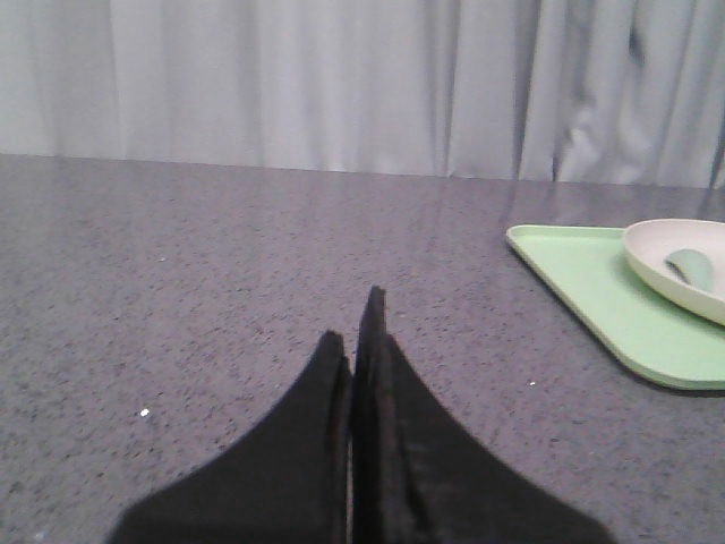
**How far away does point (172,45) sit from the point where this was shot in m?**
0.695 m.

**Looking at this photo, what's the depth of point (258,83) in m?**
0.733 m.

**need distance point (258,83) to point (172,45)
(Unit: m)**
0.112 m.

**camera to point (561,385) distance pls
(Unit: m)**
0.344 m.

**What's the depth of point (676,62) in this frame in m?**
0.787 m.

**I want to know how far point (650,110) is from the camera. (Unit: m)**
0.814 m.

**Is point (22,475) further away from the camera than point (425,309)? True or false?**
False.

